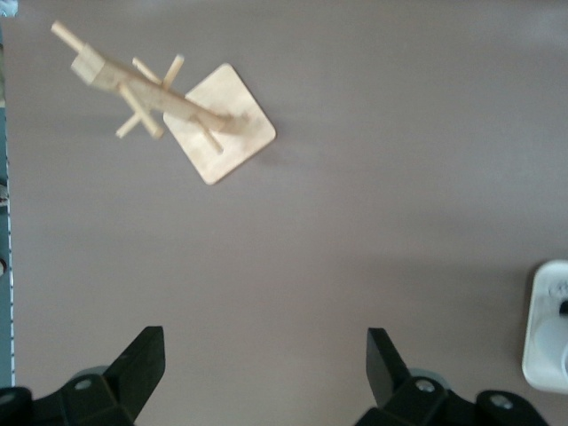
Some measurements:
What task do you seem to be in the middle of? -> Possibly hanging something, such as a cup, on the wooden peg stand
depth of the wooden rack at (191, 111)
(Unit: millimeters) Digits only. -> 487
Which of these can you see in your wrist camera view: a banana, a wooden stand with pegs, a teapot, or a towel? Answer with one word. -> Stand
Compute the norm of the vector from the point at (322, 59) to the wooden rack at (191, 111). (Unit: millimeters) Digits only. -> 260
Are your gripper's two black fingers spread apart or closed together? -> Spread apart
